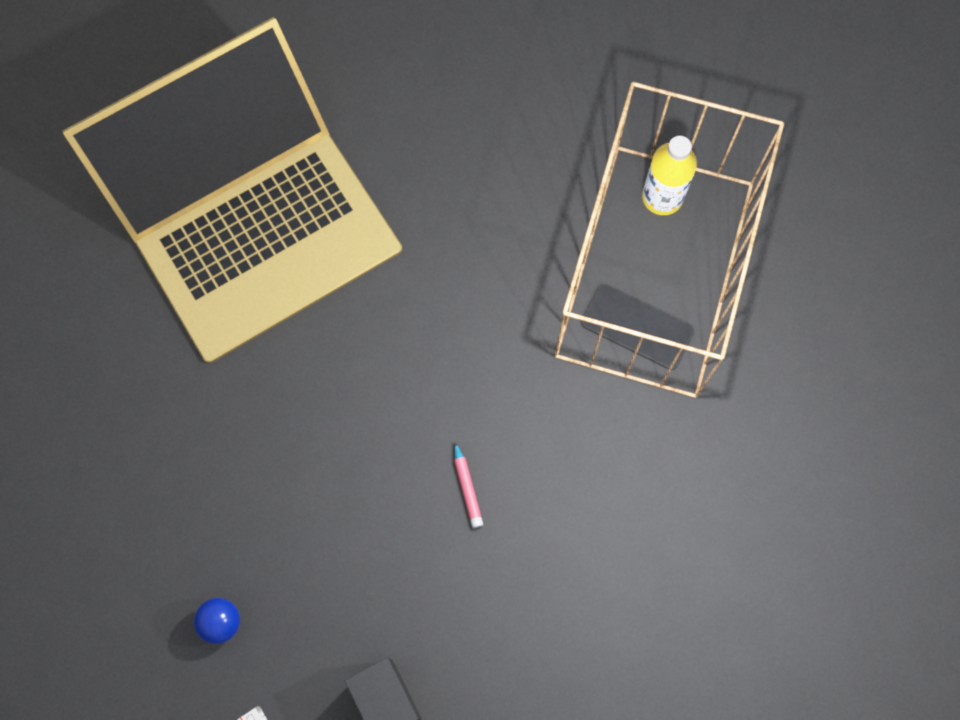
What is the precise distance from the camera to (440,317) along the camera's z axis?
1.74 meters

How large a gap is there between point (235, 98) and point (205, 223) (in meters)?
0.19

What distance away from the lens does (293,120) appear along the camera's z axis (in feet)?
5.80

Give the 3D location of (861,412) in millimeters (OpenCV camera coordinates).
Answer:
(537, 74, 1697)

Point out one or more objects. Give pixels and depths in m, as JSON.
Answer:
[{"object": "laptop", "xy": [234, 190], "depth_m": 1.782}, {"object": "phone", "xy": [637, 319], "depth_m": 1.728}]

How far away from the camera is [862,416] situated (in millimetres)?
1696

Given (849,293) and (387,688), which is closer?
(387,688)

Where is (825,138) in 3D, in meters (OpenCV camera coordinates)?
(0.520, -0.334, 1.815)

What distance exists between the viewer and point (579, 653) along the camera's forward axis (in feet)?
5.27

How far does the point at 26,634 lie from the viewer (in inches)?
63.63

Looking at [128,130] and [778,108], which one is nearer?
[128,130]

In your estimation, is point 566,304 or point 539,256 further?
point 539,256

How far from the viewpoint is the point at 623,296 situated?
1738 mm

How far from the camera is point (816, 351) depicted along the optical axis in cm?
172.2

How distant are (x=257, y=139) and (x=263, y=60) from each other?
0.12 m

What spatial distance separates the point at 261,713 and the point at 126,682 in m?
0.18

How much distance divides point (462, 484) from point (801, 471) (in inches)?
18.55

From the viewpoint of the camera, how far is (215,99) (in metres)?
1.69
